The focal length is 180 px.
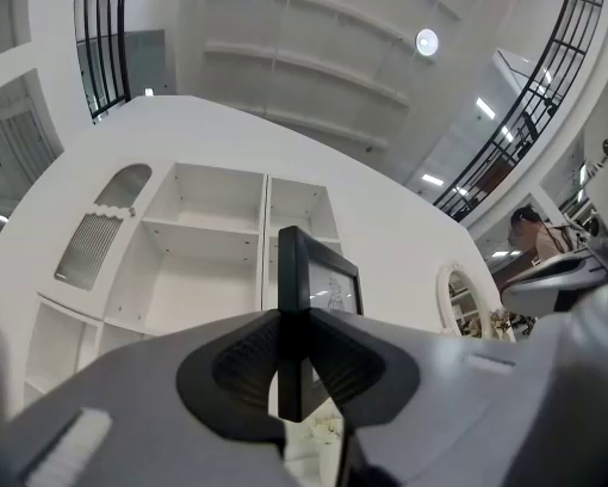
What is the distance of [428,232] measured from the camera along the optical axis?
1321mm

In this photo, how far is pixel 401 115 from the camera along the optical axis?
4017 millimetres

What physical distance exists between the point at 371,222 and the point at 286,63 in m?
4.463

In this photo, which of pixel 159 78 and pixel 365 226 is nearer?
pixel 365 226

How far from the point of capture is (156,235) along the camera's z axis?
515mm

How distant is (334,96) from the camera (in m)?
3.676

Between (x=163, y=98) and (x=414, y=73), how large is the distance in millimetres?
5219

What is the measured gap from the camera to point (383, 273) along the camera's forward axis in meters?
0.945

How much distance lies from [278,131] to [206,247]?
1.453 meters

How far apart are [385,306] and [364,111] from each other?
5160 millimetres

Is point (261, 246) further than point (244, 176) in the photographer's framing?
No

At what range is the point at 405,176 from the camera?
17.981 feet

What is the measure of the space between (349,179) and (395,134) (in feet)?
15.777

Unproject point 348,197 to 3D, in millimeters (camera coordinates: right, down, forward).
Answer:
(321, -323, 1230)

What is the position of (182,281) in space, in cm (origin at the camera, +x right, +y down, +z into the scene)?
(-47.4, 15.9, 62.5)

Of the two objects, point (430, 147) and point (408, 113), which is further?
point (430, 147)

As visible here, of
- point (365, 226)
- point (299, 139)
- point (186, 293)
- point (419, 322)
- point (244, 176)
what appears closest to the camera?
point (186, 293)

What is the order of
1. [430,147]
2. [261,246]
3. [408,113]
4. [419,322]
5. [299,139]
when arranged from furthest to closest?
[430,147]
[408,113]
[299,139]
[419,322]
[261,246]

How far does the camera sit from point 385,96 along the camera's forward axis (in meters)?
3.616

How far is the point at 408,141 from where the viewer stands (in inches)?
175.68

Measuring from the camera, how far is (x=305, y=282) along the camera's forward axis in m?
0.115

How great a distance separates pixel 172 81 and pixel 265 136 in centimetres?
309.5

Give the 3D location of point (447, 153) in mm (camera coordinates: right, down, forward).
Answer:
(4720, -2785, 4515)
